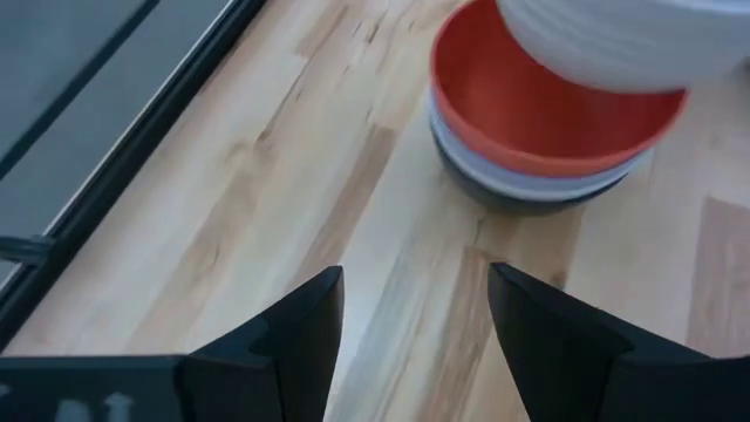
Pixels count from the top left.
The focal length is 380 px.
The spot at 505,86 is 5.9 centimeters above the table.
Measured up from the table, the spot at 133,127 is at 1.7 centimeters.
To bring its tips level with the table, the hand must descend 19.5 centimeters.
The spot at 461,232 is 0.0 centimeters above the table.
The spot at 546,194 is 7.8 centimeters above the table.
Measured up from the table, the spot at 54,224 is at 2.0 centimeters.
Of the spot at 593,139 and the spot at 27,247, the spot at 593,139 is higher.
